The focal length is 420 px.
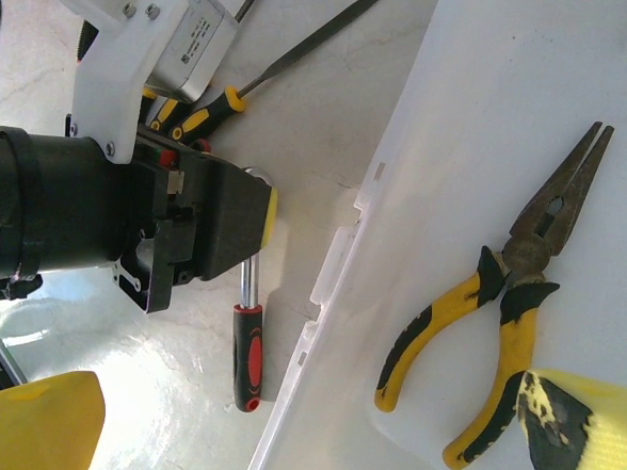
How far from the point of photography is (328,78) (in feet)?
0.800

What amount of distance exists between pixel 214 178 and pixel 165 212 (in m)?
0.029

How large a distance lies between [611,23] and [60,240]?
0.240 m

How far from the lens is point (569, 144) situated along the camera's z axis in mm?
185

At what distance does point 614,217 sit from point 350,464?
0.182 m

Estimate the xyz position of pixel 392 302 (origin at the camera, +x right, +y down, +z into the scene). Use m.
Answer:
(0.042, 0.036, 0.224)

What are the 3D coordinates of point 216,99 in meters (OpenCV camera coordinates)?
(-0.063, -0.089, 0.272)

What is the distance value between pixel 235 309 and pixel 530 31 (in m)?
0.213

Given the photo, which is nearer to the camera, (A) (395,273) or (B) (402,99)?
(B) (402,99)

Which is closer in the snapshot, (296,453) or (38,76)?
(296,453)

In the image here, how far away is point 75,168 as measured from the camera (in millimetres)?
156

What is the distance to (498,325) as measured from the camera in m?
0.198

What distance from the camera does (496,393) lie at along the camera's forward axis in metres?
0.188

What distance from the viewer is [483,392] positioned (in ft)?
0.659

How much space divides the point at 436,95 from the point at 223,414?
0.239 m

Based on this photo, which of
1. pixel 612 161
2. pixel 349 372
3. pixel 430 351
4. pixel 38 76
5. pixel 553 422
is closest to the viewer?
pixel 553 422

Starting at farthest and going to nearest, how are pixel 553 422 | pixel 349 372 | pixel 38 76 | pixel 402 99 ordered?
pixel 38 76 > pixel 349 372 > pixel 402 99 > pixel 553 422

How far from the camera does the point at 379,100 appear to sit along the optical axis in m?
0.229

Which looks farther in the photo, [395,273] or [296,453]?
[296,453]

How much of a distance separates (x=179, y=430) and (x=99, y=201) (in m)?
0.210

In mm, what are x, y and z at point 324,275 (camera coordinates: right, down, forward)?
(4, 16, 166)

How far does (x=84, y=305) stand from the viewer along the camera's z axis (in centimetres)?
36.0

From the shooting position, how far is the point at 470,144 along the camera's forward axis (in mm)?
205
